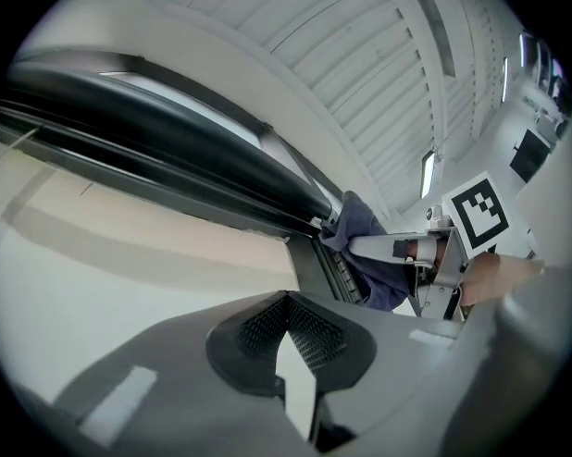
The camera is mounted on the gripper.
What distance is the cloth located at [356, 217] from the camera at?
16.4 centimetres
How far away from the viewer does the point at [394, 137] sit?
128.3 centimetres
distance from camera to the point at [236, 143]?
12.2 centimetres
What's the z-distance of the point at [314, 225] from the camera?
22.1 centimetres
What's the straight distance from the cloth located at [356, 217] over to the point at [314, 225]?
7.2 centimetres
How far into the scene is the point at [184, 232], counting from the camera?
14.2 centimetres
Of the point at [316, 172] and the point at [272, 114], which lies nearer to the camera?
The point at [272, 114]
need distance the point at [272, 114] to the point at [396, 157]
185.2 centimetres
